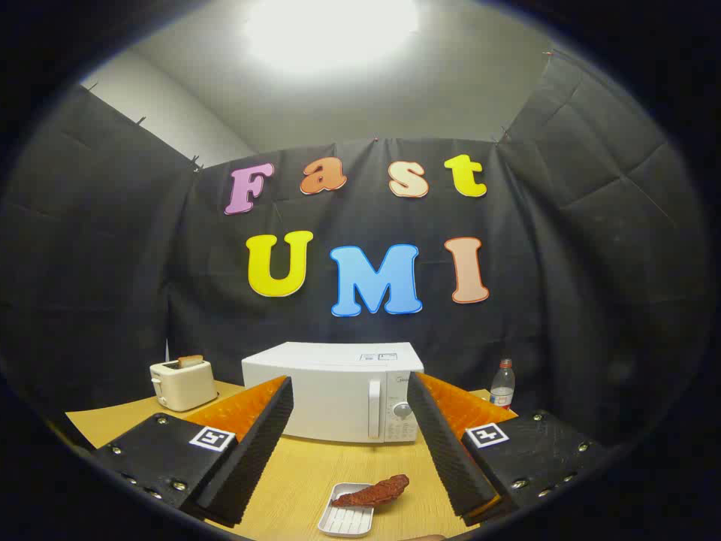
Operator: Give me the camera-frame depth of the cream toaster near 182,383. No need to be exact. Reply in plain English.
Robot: Roughly 0.50 metres from the viewpoint.
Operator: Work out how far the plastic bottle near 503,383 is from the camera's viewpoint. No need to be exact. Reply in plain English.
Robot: About 0.43 metres from the camera.
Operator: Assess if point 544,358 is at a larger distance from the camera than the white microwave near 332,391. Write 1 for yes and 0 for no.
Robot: 1
